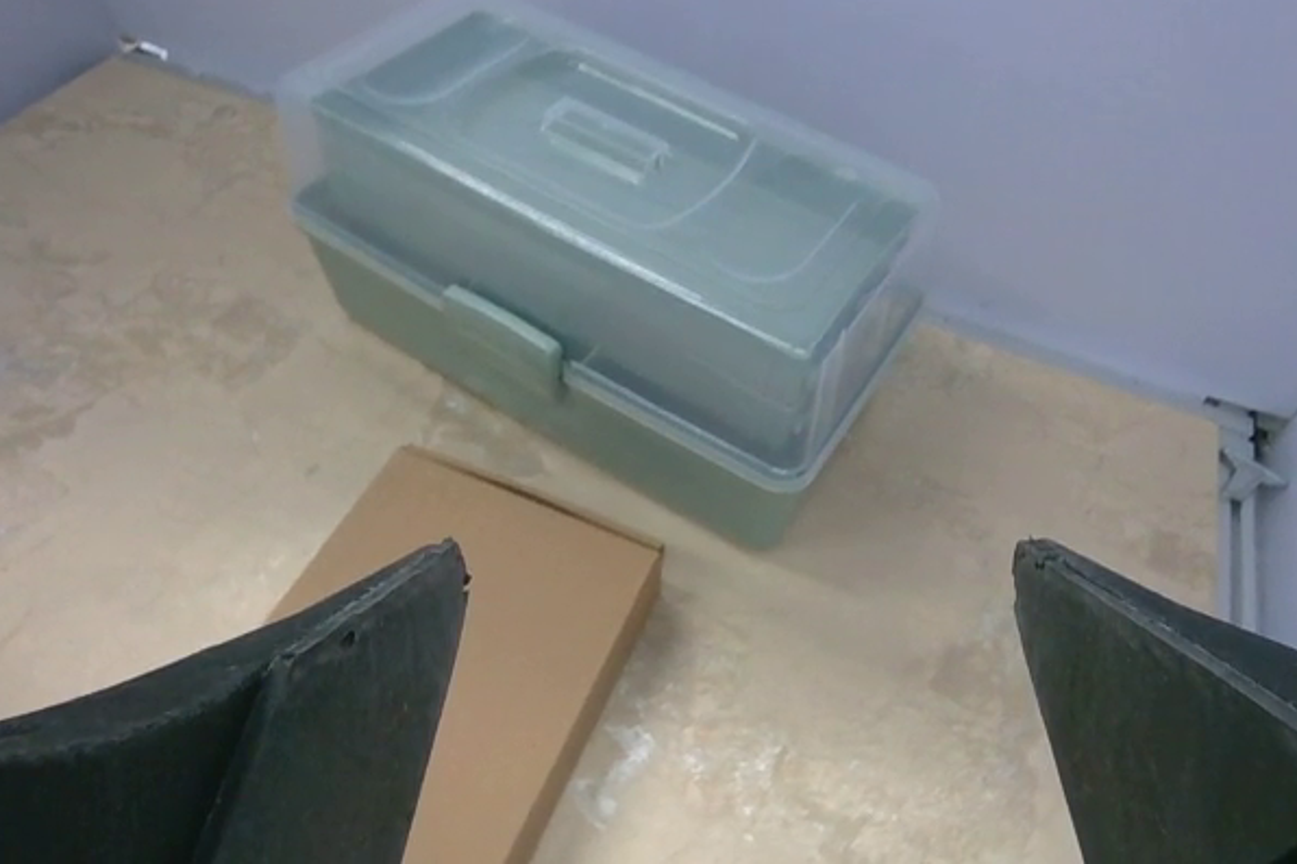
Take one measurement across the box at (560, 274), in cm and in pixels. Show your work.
Actual size ≈ 26.1 cm
Edge pixels: (496, 403), (663, 69)
Apparent size = sqrt((663 - 496)^2 + (403 - 69)^2) = 373 px
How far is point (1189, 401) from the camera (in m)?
0.805
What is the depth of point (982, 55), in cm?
68.0
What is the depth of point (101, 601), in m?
0.578
